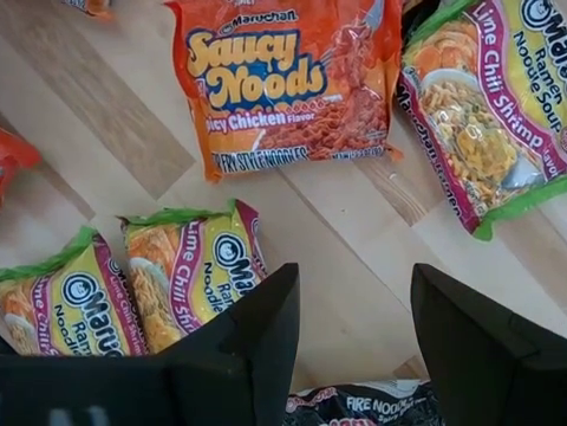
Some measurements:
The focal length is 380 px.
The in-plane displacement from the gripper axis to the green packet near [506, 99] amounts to 107 millimetres to the right and 39 millimetres up.
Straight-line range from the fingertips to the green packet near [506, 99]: 192 millimetres.
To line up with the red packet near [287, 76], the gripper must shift left.
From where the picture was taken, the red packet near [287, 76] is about 233 millimetres away.
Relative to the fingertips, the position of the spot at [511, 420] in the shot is lower.
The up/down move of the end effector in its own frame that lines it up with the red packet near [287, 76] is 53 millimetres up.
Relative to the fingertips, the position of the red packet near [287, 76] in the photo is higher.
